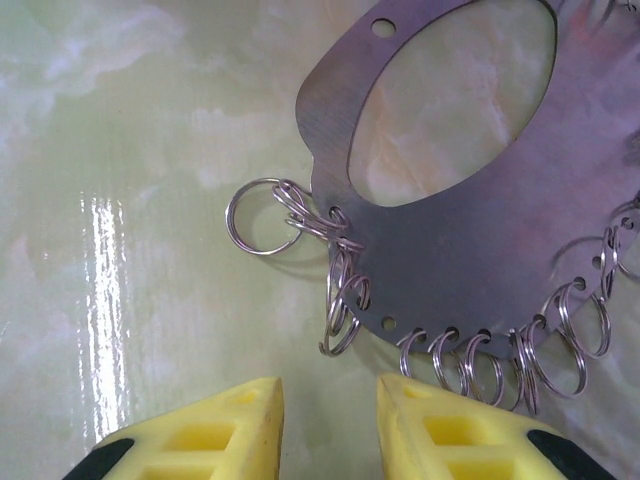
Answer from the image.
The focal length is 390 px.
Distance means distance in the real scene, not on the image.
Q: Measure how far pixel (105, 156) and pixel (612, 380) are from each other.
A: about 16.8 centimeters
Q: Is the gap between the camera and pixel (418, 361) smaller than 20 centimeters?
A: yes
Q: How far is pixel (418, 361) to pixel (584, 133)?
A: about 10.4 centimeters
